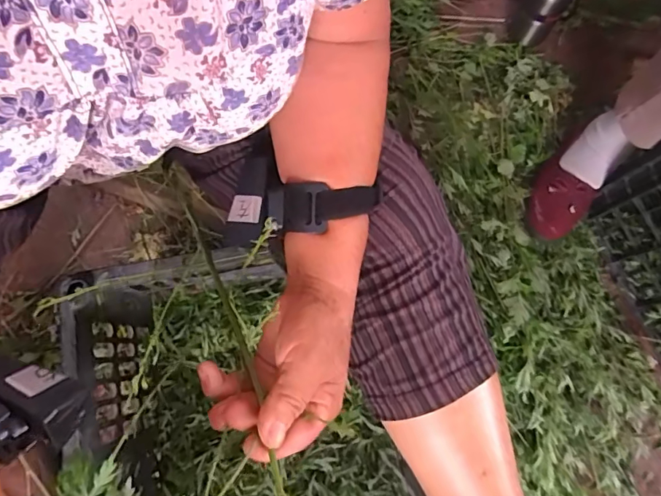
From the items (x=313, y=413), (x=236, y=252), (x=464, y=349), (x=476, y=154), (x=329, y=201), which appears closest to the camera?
(x=313, y=413)

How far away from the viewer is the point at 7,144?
0.233m

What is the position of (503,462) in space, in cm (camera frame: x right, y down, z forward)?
(14.4, 17.7, 38.9)

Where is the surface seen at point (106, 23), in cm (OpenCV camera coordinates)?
(-10.1, -10.1, 20.9)

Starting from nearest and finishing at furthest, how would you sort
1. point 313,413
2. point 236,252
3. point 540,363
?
1. point 313,413
2. point 236,252
3. point 540,363

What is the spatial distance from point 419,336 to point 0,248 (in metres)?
0.353

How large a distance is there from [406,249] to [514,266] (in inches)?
16.19

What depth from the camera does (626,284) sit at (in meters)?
0.740

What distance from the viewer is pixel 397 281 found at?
37.1 centimetres

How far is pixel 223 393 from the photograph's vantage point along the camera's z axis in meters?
0.303

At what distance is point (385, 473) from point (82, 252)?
0.572m

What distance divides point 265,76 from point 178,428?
1.600ft

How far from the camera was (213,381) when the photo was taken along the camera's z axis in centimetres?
30.0

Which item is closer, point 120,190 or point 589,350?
point 589,350

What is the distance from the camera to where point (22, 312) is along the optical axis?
738 mm

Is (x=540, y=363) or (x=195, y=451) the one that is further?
(x=540, y=363)

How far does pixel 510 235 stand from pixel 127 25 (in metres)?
0.632

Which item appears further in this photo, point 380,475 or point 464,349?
point 380,475

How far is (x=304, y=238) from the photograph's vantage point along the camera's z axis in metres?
0.328

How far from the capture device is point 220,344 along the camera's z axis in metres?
0.613

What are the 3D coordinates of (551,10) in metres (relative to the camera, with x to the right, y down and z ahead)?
(0.386, -0.414, 0.780)

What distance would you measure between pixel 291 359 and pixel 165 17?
19.4 centimetres

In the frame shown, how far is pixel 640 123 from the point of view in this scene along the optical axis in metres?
0.597
